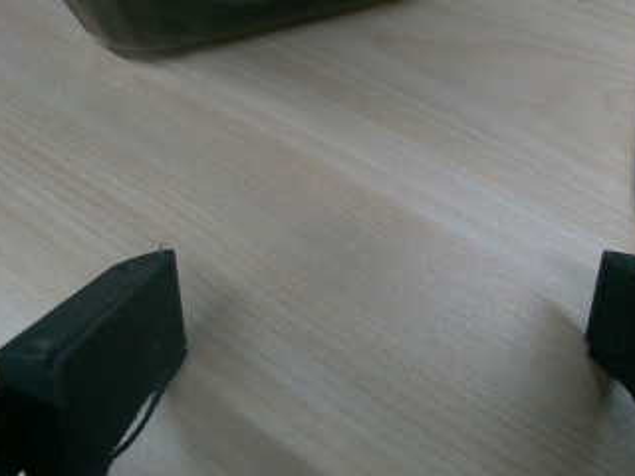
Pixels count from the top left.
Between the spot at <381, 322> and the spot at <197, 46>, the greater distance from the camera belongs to the spot at <197, 46>.
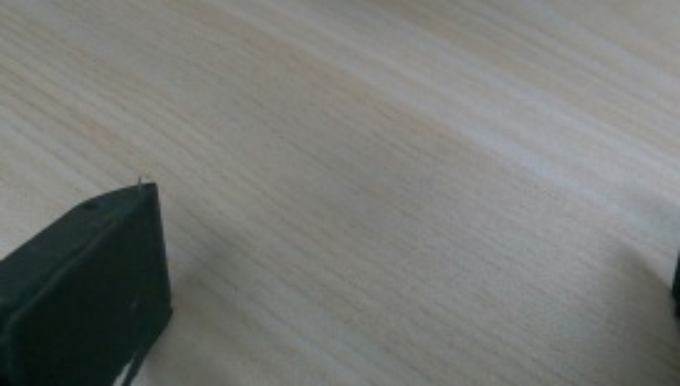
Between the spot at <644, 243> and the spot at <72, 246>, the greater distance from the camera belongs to the spot at <644, 243>.
